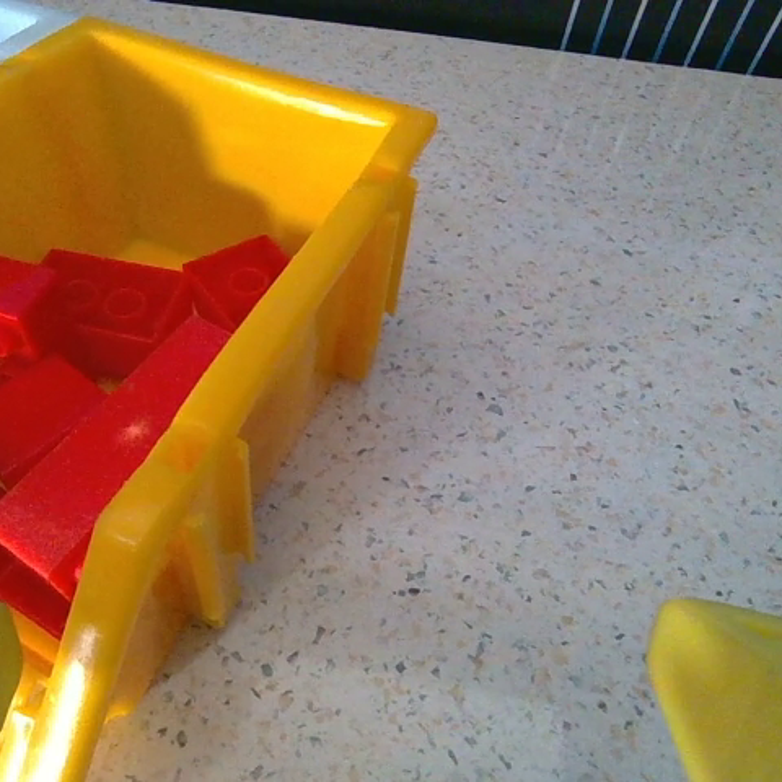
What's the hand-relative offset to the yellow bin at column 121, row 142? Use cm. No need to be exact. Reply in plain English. From the current fingertip position, the yellow bin at column 121, row 142 is reached by moving 7 centimeters to the left, 6 centimeters up and 16 centimeters forward.
